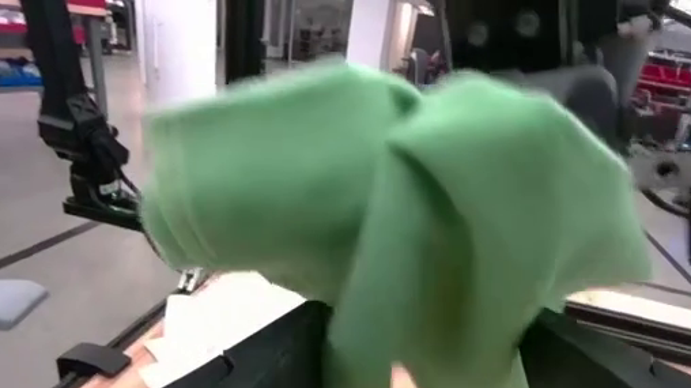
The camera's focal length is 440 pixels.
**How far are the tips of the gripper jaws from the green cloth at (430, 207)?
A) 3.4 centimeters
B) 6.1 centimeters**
A

